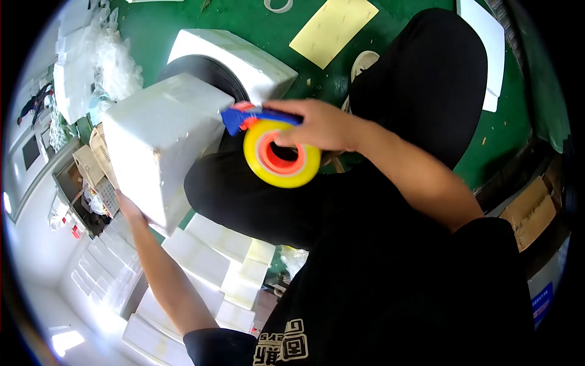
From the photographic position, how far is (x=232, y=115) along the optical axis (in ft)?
0.867

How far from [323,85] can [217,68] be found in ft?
1.220

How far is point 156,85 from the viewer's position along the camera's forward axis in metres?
0.293

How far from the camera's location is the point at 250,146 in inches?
11.85

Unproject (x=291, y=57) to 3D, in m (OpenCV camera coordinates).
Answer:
(0.003, -0.434, 0.542)

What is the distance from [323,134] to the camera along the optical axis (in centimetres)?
23.5

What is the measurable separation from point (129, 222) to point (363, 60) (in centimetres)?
79.8

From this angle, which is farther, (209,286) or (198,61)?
(209,286)

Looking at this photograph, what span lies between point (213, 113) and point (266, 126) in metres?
0.129

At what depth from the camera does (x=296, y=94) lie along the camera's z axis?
2.054 feet

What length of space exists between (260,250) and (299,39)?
123.4 centimetres

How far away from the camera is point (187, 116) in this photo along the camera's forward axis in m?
0.275

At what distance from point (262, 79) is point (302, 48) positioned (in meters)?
0.277

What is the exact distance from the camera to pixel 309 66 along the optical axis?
0.549 m

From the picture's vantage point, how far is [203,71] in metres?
0.361

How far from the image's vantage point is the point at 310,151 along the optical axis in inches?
11.14

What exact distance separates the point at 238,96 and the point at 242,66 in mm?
74

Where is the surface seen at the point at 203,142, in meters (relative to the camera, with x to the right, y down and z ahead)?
(-0.177, -0.083, 0.347)

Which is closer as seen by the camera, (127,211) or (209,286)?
(127,211)

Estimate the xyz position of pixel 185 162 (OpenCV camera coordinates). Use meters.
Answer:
(-0.200, -0.039, 0.317)
